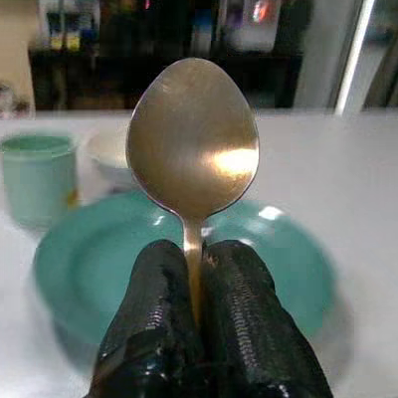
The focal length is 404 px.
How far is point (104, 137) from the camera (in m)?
0.48
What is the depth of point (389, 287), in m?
0.34
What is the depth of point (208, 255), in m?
0.10
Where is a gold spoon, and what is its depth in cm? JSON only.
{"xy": [193, 147], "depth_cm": 12.2}
